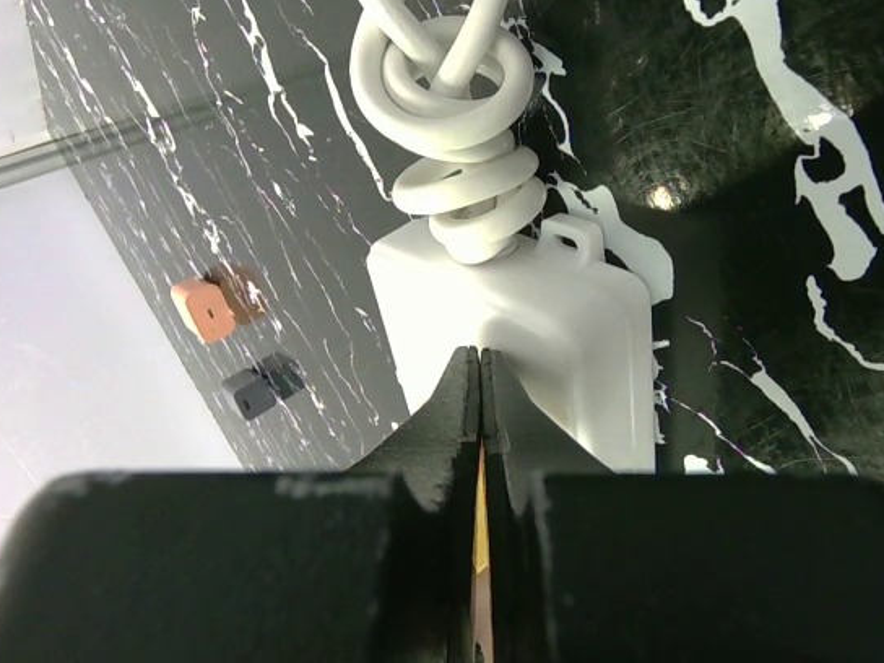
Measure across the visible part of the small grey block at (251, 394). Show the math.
Actual span ≈ 3.7 cm
Opposite edges: (236, 374), (263, 410)
Apparent span = √((263 - 236)² + (410 - 374)²) = 45 px
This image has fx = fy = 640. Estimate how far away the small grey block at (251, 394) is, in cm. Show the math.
Distance = focal length × actual span / apparent span = 640 × 3.7 / 45 = 52.6 cm
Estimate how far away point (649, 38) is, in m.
0.12
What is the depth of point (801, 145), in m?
0.10
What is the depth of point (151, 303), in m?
0.81
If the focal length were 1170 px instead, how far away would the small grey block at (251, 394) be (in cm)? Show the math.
Distance = focal length × actual span / apparent span = 1170 × 3.7 / 45 = 96.2 cm
